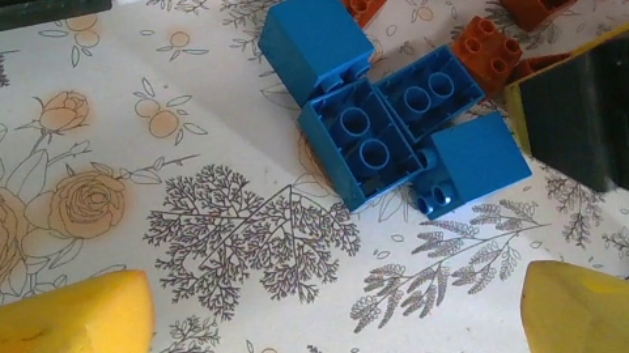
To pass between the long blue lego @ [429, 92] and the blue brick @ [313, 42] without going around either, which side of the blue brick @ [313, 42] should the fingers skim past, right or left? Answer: Right.
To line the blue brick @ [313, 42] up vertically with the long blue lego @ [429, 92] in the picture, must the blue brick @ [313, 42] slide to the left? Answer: No.
